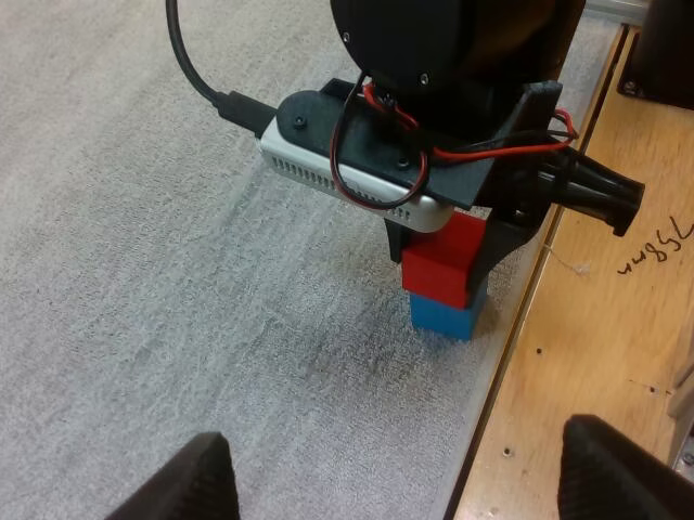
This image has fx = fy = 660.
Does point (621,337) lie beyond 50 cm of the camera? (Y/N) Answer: N
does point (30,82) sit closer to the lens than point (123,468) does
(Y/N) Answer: N
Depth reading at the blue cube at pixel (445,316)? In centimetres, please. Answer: In this image, the depth of the blue cube at pixel (445,316) is roughly 38.9 cm.
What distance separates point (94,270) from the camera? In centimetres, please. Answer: The distance from the camera to point (94,270) comes out to 46.5 cm.
